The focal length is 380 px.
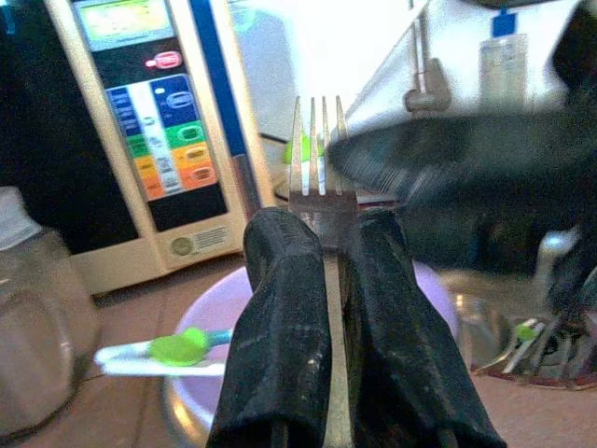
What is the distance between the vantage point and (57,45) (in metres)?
0.293

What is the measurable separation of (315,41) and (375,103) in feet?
0.399

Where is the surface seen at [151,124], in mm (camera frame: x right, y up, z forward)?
(-130, 88, 328)

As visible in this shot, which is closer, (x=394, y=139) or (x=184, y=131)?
(x=394, y=139)

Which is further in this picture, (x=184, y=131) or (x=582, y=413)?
(x=184, y=131)

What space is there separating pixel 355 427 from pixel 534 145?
79 millimetres

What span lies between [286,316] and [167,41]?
32.2 cm

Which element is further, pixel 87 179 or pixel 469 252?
pixel 87 179

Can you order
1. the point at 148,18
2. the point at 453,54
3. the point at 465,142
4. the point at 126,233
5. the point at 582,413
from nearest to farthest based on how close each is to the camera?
the point at 465,142 < the point at 582,413 < the point at 148,18 < the point at 126,233 < the point at 453,54

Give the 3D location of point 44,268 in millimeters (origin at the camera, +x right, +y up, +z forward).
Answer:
(-174, -29, 256)

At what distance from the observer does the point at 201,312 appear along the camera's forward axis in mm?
230

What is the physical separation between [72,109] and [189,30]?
0.385ft

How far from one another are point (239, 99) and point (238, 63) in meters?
0.030

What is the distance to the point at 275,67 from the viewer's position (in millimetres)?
505

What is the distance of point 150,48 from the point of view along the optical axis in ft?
1.019

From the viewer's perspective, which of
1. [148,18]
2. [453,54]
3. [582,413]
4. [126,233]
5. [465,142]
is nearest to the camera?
[465,142]

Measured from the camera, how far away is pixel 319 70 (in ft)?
1.705

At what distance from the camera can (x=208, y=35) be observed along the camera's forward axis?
0.321 metres

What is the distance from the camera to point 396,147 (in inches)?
4.28

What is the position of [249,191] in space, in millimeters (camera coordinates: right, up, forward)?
(-50, 33, 374)

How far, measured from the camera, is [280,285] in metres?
0.067

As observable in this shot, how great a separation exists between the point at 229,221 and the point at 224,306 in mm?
148

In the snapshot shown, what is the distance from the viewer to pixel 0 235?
0.225 metres
